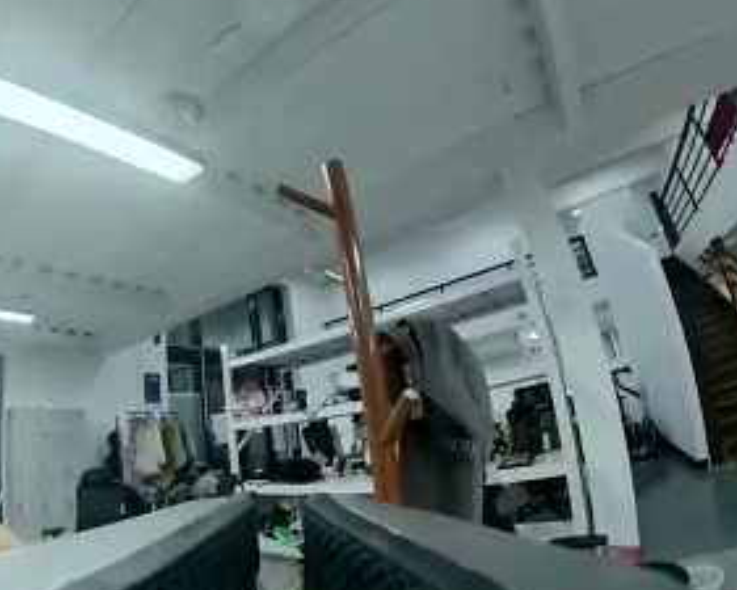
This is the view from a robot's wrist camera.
is the surface at (x=132, y=342) closer than 9 m to the camera
(yes/no)
yes
From this vantage point, how far off is the surface at (x=439, y=439) (m)?
about 0.55 m
Depth comparison between the surface at (x=14, y=161) and the surface at (x=74, y=281): which is farther?
the surface at (x=74, y=281)
